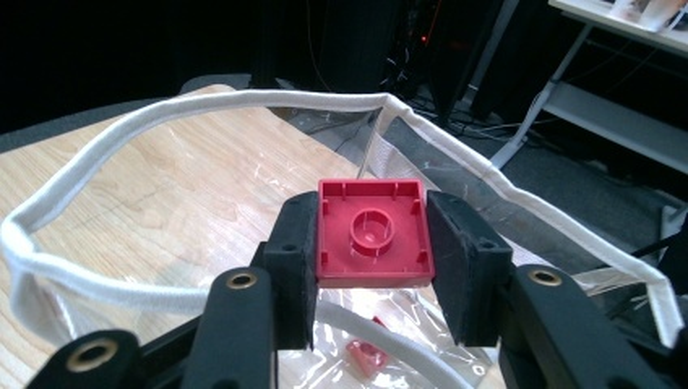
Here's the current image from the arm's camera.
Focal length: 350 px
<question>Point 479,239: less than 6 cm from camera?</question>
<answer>no</answer>
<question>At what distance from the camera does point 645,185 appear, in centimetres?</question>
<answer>179.2</answer>
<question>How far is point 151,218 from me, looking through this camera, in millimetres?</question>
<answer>370</answer>
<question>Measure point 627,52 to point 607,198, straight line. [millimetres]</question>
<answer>650</answer>
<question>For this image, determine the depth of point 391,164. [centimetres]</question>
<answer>24.4</answer>
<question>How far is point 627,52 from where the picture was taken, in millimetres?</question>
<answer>1481</answer>
